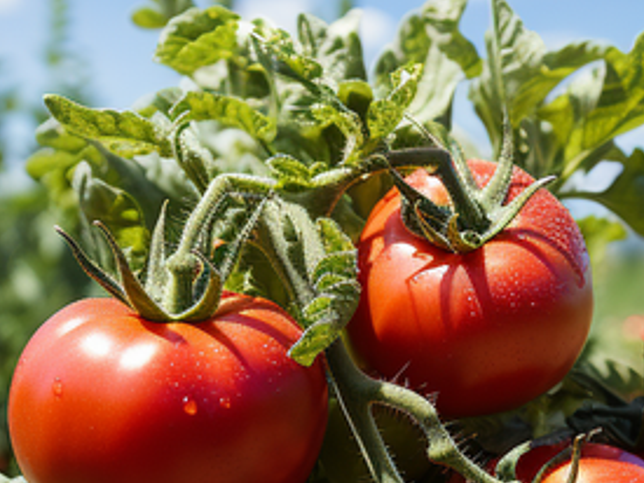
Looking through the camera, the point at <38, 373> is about 34.7 cm away.
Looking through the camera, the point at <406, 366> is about 37.8 cm away.
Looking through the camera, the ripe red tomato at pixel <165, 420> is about 33.7 cm away.
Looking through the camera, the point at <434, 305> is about 36.8 cm away.
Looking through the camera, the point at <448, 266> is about 36.9 cm away.
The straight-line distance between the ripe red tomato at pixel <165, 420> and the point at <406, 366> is 7.5 cm.
